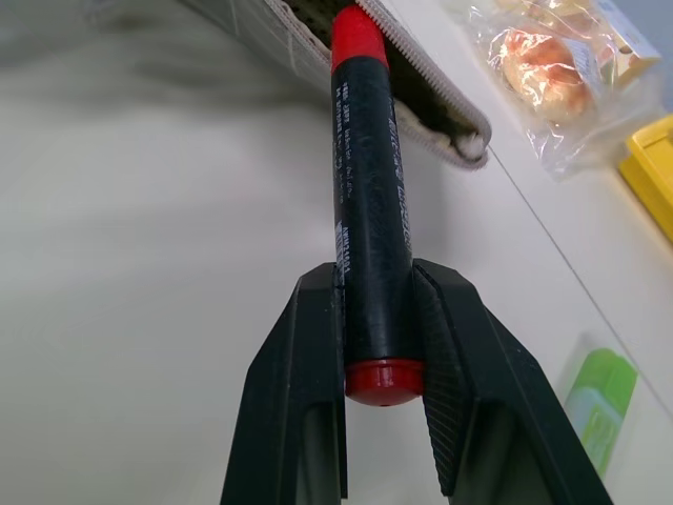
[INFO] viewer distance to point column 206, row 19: 220 mm.
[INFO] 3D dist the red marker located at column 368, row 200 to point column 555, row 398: 56 mm.
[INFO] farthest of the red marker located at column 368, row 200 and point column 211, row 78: Point column 211, row 78.
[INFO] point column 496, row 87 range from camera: 345 mm.
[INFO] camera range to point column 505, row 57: 344 mm.
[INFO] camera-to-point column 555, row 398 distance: 60 mm.
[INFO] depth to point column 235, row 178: 184 mm.
